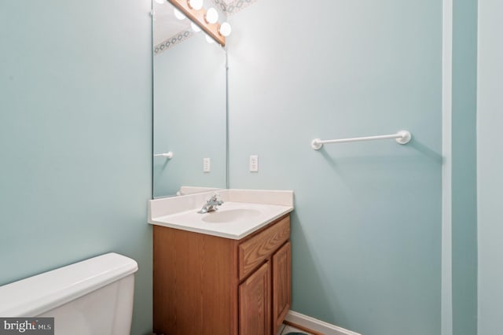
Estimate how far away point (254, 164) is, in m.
1.479
